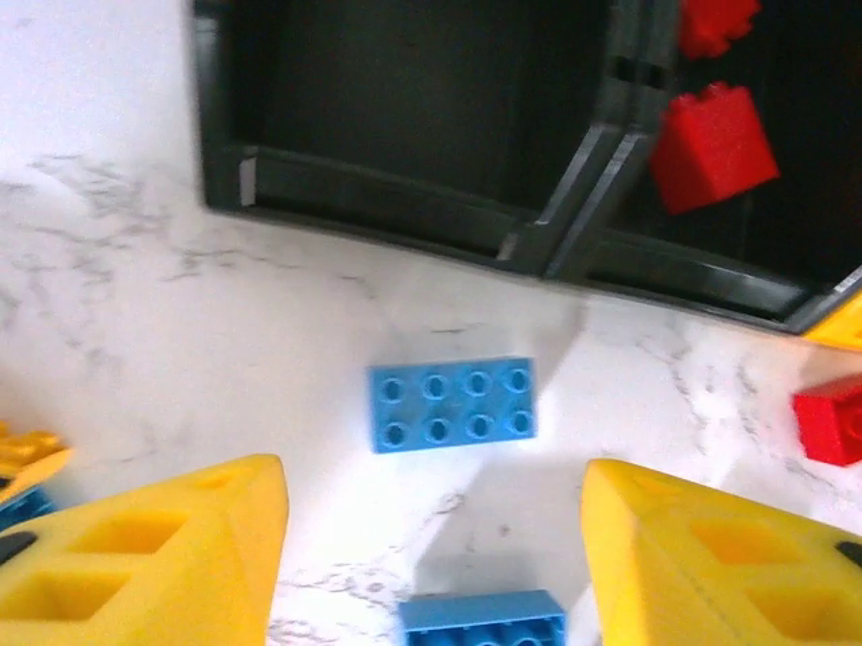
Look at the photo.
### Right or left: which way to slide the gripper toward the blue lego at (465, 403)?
Right.

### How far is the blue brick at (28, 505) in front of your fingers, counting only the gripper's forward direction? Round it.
0.05m.

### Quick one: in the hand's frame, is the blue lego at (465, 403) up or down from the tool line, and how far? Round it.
Down: 0.05m.

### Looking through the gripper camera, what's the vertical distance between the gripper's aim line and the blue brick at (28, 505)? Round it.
Down: 0.07m.

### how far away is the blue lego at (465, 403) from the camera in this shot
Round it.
0.20m.

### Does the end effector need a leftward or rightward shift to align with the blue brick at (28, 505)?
Left.

